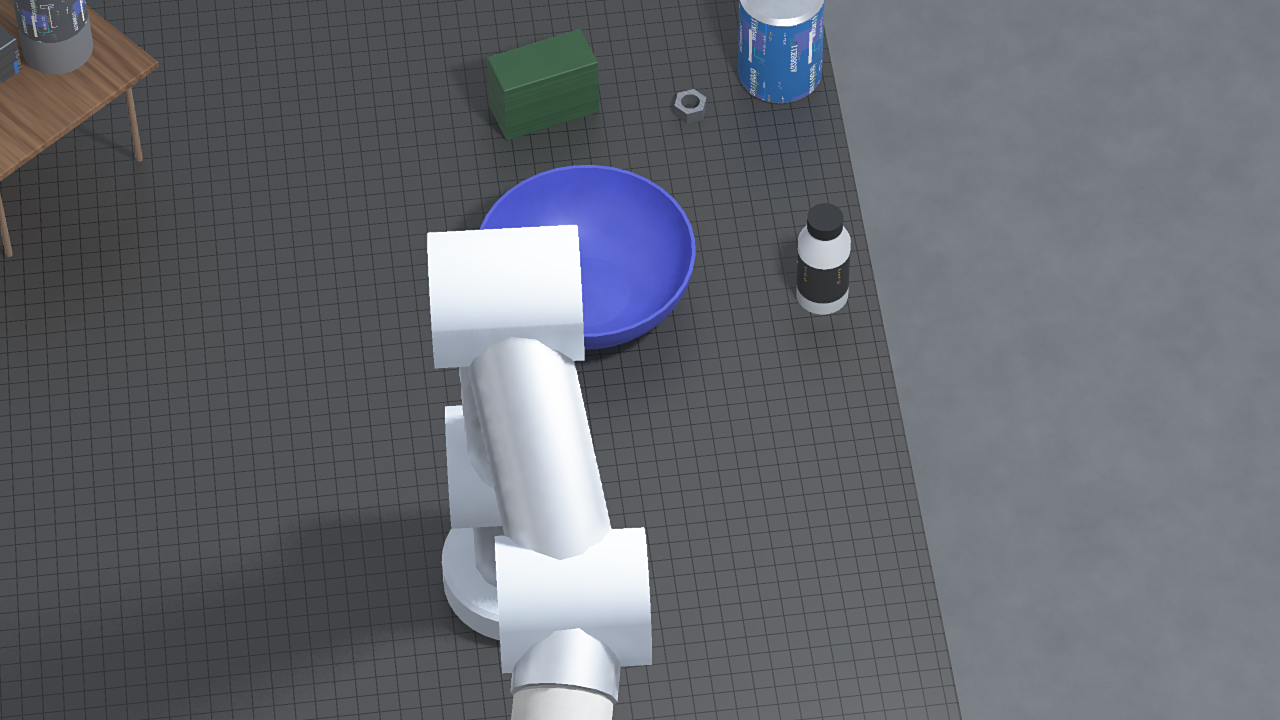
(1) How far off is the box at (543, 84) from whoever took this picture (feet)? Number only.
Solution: 12.0
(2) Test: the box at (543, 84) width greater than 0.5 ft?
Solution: nope
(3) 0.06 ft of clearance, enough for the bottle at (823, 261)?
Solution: nope
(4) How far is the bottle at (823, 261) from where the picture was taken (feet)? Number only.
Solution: 11.6
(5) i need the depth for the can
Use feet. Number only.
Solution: 12.0
